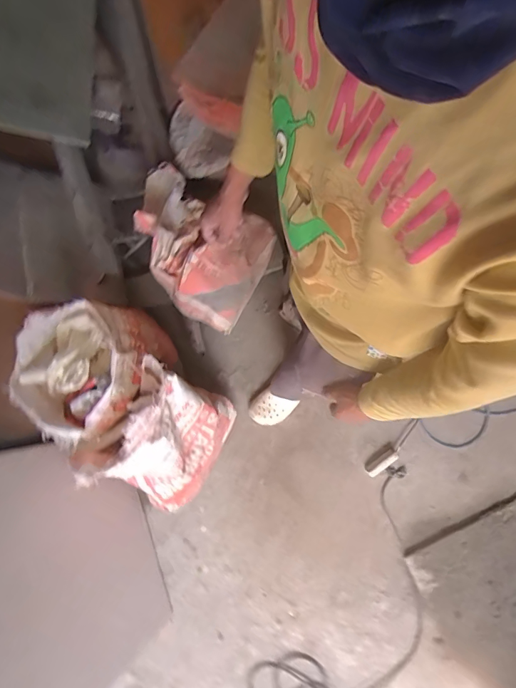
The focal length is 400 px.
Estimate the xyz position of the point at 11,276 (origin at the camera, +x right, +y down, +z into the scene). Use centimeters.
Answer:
(-74.2, -20.2, 120.7)

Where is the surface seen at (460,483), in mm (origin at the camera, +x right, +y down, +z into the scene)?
(646, 448, 1283)

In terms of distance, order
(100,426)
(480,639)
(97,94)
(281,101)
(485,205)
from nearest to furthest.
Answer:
1. (485,205)
2. (281,101)
3. (100,426)
4. (480,639)
5. (97,94)

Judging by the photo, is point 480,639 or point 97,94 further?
point 97,94

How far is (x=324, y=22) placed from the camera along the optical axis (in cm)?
18.3

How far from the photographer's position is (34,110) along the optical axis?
1174 millimetres

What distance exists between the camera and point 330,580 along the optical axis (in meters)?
1.232

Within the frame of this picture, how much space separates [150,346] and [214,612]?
0.840 meters

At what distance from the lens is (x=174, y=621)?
47.88 inches

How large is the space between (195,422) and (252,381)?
0.353m

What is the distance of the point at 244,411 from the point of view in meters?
1.347

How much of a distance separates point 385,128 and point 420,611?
1.405 metres

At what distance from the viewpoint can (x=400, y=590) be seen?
1211mm

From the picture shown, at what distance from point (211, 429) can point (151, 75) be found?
129.5cm

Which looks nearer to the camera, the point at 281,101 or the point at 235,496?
the point at 281,101

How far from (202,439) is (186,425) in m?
0.097

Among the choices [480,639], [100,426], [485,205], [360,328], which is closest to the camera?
[485,205]

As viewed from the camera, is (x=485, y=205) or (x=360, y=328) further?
(x=360, y=328)

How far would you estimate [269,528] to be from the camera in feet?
4.198

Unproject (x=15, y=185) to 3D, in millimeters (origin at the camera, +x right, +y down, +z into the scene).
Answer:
(-732, -478, 1211)

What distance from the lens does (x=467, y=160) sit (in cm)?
17.6

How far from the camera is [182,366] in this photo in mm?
1298

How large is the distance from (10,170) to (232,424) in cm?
103.0
